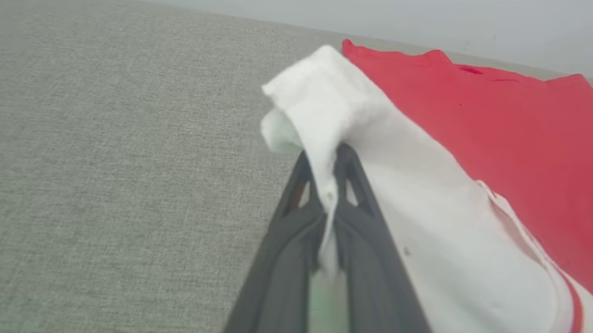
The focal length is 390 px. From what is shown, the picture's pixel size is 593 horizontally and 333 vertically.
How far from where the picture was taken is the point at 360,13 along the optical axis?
1.785 feet

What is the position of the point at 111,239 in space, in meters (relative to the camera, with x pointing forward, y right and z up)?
(0.194, -0.086, -0.034)

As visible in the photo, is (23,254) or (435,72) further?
(435,72)

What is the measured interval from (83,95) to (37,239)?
0.364 feet

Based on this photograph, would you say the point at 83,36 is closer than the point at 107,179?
No

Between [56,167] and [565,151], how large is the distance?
0.351 m

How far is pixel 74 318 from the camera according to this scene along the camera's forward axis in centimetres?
16.9

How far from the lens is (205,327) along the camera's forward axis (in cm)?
17.3

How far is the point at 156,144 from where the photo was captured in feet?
0.788

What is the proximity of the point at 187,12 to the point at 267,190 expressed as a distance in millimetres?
250

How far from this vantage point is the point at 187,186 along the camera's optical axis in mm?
221

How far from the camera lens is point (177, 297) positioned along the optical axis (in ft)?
0.589

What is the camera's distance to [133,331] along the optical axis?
0.553ft

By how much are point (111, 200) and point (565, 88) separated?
16.14 inches

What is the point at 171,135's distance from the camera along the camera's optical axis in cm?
24.6

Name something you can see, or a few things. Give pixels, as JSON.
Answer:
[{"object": "sleeve", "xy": [438, 213]}]

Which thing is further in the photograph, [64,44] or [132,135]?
[64,44]

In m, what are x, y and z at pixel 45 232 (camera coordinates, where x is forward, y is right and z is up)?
(0.193, -0.115, -0.030)
